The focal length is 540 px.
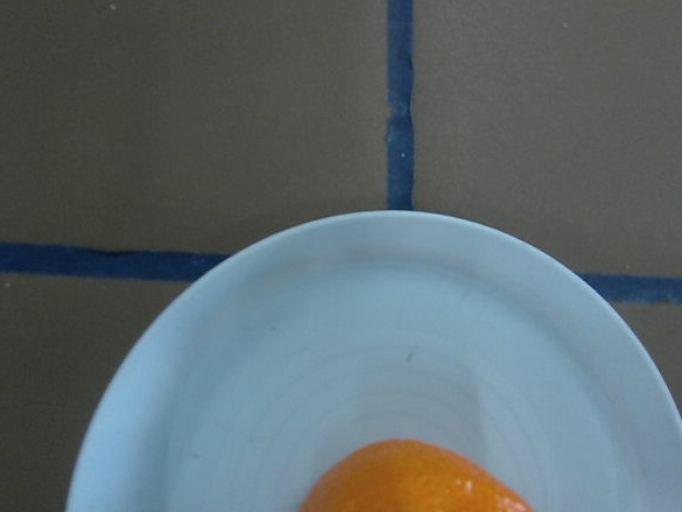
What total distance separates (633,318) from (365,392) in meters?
0.103

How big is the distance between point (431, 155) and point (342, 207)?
0.039 m

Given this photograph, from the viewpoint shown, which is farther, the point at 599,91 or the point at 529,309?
the point at 599,91

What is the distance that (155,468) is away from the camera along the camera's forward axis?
0.165m

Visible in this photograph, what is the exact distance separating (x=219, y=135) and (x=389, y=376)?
0.102 metres

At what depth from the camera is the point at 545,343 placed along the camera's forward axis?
0.185m

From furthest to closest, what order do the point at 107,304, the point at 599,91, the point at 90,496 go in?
the point at 599,91
the point at 107,304
the point at 90,496

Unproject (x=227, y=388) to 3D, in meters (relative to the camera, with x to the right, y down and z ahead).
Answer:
(-0.036, 0.042, 0.173)

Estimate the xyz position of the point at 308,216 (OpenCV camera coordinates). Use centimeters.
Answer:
(-1.1, -1.4, 18.9)

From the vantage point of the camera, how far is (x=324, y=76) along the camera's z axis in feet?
0.646

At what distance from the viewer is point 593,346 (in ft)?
0.595

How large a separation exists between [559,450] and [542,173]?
99 millimetres

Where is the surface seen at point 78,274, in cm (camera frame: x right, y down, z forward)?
(-8.6, 0.6, 17.8)

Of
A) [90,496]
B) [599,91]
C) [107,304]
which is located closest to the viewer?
[90,496]

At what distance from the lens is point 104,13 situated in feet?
0.628

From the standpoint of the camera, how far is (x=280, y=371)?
0.177 meters

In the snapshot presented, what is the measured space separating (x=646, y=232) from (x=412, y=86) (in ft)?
0.340

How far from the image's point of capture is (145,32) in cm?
19.2

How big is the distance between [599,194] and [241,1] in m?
0.151

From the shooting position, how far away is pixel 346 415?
0.580 feet

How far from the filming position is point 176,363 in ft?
0.543

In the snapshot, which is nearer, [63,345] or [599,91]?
[63,345]
